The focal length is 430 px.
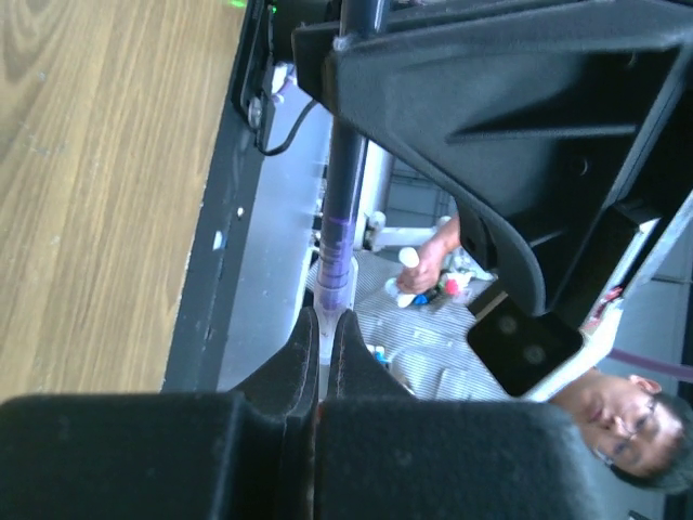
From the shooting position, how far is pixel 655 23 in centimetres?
9.0

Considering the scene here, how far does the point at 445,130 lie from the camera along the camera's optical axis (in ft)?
0.327

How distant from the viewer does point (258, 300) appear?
1.862 feet

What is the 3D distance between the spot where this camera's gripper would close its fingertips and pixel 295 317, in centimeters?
72.7

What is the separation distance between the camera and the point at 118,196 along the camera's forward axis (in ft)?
0.783

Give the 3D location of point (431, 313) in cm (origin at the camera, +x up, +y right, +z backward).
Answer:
(-12.1, 20.6, -106.6)

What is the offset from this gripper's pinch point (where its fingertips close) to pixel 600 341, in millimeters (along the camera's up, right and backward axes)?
(-13, 109, -23)

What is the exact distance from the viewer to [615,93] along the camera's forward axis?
105 mm

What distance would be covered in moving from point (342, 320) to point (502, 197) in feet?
0.196

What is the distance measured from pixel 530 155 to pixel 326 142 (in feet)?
2.600

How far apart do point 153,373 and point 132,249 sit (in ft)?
0.348

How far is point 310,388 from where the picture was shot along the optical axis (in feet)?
0.266

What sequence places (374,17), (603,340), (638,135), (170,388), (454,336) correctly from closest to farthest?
(374,17), (638,135), (603,340), (170,388), (454,336)

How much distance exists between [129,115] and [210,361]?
0.264 meters

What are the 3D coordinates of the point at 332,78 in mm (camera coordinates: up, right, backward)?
(36, -3, -83)

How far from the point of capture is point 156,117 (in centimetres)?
26.1

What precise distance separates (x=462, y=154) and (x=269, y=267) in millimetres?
510

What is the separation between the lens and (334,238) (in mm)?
120

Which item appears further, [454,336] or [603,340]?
[454,336]

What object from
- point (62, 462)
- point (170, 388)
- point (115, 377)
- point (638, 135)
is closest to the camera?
point (62, 462)

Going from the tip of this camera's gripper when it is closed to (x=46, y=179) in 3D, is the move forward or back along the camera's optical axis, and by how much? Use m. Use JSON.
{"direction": "forward", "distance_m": 0.037}

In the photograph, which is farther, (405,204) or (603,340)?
(405,204)

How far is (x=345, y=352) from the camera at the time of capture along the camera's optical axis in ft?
0.332

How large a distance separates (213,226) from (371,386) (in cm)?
33.0

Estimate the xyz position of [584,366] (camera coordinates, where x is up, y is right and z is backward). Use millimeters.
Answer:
(-44, 101, -181)

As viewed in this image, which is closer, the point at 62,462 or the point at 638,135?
the point at 62,462

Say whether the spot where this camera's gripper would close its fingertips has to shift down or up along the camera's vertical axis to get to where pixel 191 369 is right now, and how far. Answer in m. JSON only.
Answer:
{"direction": "down", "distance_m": 0.076}
